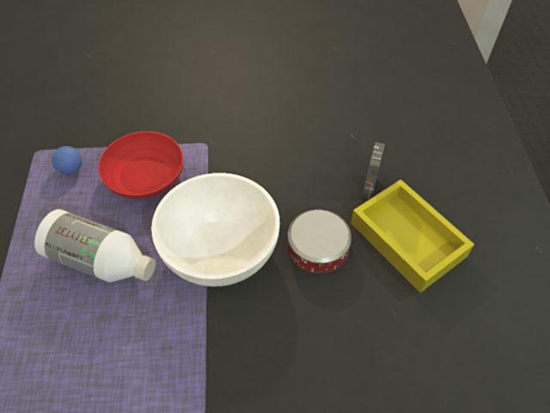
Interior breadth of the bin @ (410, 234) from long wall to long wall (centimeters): 7.5
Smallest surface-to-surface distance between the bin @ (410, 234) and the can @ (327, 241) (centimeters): 2.1
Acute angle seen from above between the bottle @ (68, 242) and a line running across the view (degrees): 22
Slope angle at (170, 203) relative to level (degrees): 81
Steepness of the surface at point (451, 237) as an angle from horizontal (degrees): 87
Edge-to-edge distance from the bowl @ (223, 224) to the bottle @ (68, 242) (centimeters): 1.1
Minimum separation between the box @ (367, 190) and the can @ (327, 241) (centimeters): 6.8
